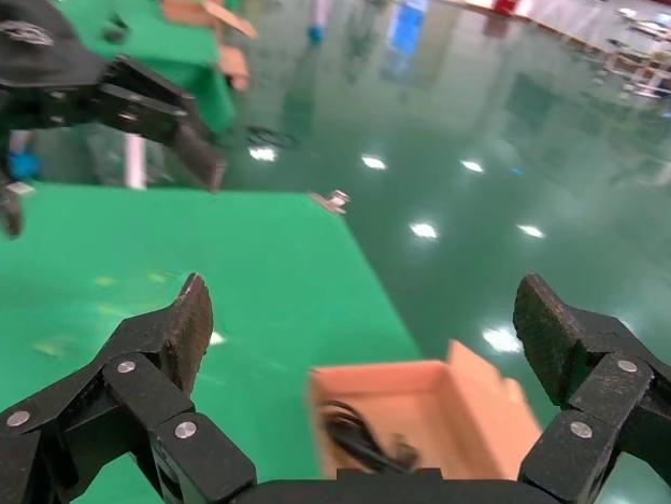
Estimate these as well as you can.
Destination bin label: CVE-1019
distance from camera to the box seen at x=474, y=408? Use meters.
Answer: 0.542
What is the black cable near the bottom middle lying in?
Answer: Box
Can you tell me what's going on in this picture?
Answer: A black gripper is held over a green tabletop with an open cardboard box holding a black cable, in a large room with a shiny green floor.
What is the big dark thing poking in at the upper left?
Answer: Part of a black robot arm
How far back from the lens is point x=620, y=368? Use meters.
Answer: 0.096
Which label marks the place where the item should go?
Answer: CVE-1019
